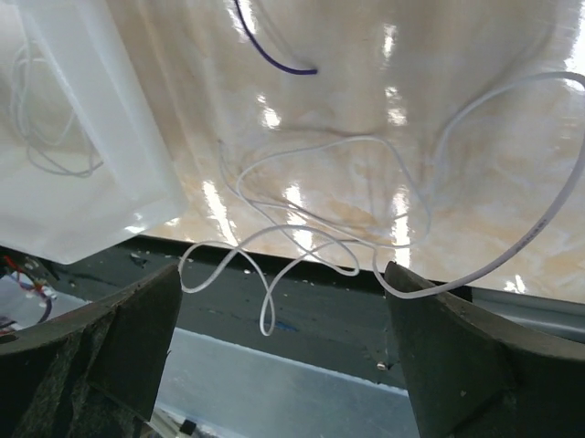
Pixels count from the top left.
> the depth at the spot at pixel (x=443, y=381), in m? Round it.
0.09 meters
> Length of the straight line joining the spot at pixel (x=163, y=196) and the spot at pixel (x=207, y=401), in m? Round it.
0.47 meters
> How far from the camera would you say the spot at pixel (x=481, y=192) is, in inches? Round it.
6 inches
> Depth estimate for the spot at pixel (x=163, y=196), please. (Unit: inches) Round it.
7 inches
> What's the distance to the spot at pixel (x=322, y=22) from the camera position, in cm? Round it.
13 centimeters
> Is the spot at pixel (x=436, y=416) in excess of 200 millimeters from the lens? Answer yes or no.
no
